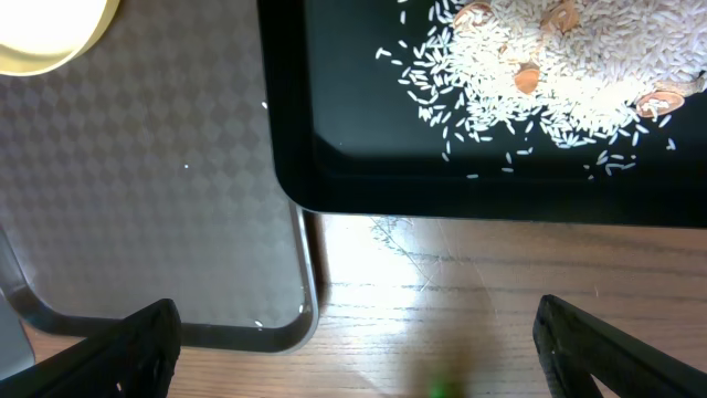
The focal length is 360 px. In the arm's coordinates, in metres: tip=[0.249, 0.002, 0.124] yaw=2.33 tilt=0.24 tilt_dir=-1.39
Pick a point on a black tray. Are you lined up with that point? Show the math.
Black tray: at (359, 165)
Going straight down, the gripper lands at: (392, 200)
Offset right in the image ≈ -0.023 m
Offset up in the image ≈ 0.015 m
Image right, in the arm's axes = (cos(yaw), sin(yaw)) = (cos(2.33), sin(2.33)) = (-0.688, 0.725)
Image up, in the arm's axes = (-sin(yaw), cos(yaw)) = (-0.725, -0.688)
Move = offset right × image right + offset up × image up = -0.023 × (-0.688, 0.725) + 0.015 × (-0.725, -0.688) = (0.005, -0.027) m
New position = tip + move = (0.249, 0.002) + (0.005, -0.027) = (0.254, -0.025) m
Distance to move = √(0.005² + (-0.027)²) = 0.027 m
Lined up (within 0.02 m)? 0.027 ≥ 0.02, so no
